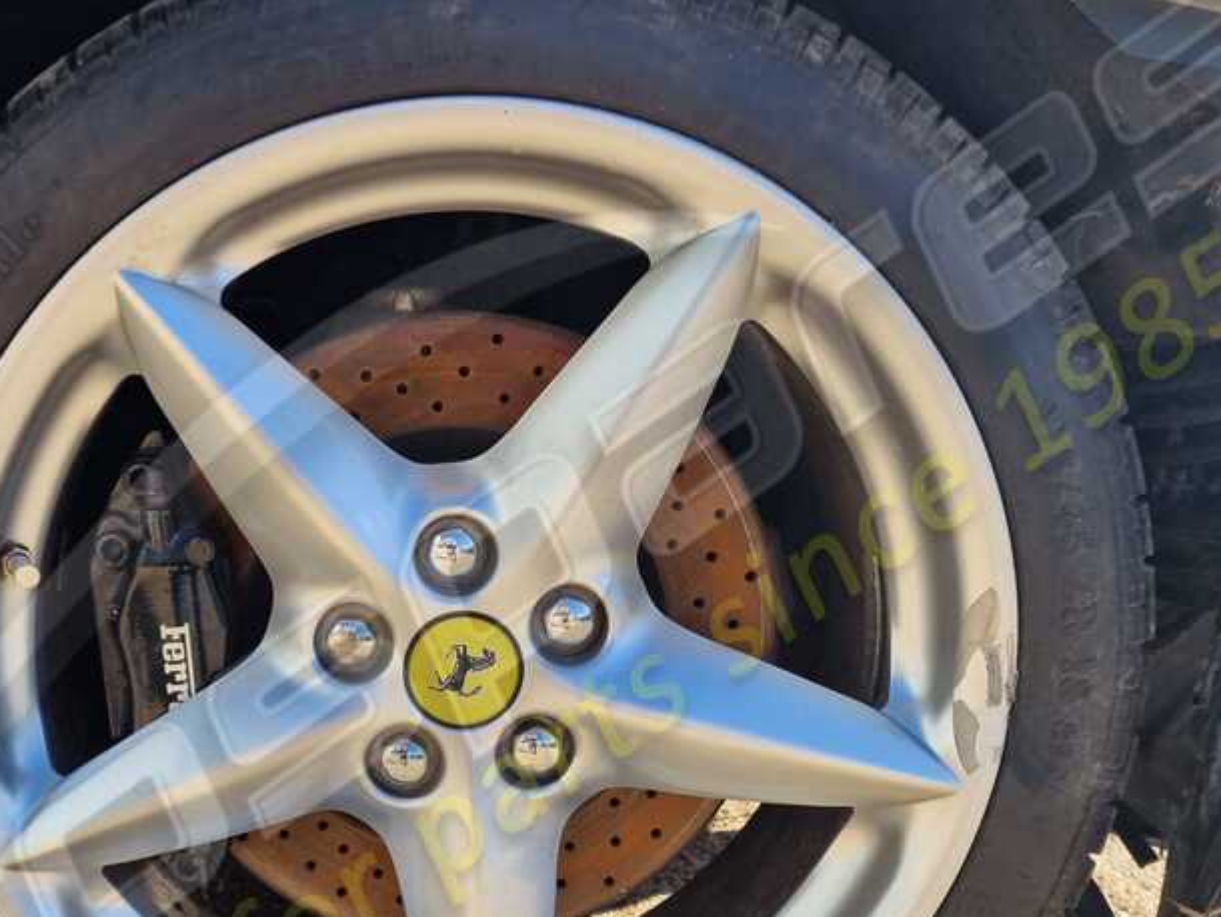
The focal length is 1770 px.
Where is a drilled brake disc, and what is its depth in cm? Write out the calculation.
Position in the image: (679, 553)
Edge pixels: (533, 325), (555, 915)
Span in the image = √((555 - 533)² + (915 - 325)²) = 590 px
True span ≈ 29.8 cm
Depth = focal length · true span / span in the image = 1770 · 29.8 / 590 = 89.4 cm
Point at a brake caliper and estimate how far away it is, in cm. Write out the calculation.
Position in the image: (157, 591)
Edge pixels: (155, 719), (157, 435)
Span in the image = √((157 - 155)² + (719 - 435)²) = 284 px
True span ≈ 14.1 cm
Depth = focal length · true span / span in the image = 1770 · 14.1 / 284 = 87.9 cm
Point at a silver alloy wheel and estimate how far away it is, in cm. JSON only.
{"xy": [537, 549], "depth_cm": 81.2}
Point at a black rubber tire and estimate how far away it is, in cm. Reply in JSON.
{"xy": [281, 83], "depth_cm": 76.9}
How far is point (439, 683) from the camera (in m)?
0.820
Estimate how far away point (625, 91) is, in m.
0.770
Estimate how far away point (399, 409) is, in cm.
88.1
